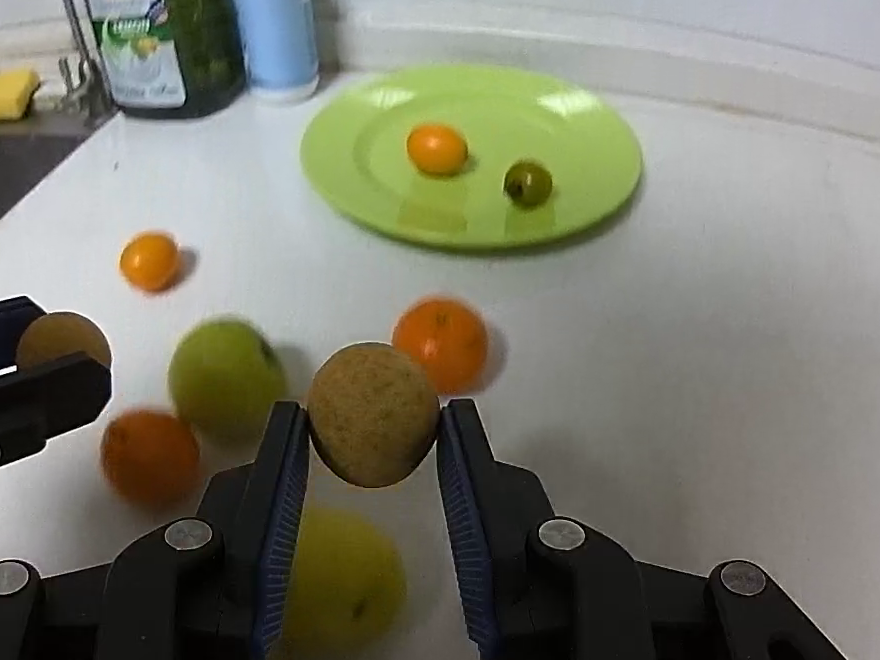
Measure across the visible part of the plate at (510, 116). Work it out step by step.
True size ≈ 22.0 cm
Opposite edges: (301, 151), (642, 164)
Apparent size = sqrt((642 - 301)^2 + (164 - 151)^2) = 341 px
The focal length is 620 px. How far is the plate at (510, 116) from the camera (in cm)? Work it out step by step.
Depth = focal length * true size / apparent size = 620 * 22.0 / 341 = 40.0 cm
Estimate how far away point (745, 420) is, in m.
0.235
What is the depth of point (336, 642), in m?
0.162
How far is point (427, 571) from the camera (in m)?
0.204
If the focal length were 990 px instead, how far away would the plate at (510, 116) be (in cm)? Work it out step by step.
Depth = focal length * true size / apparent size = 990 * 22.0 / 341 = 63.9 cm
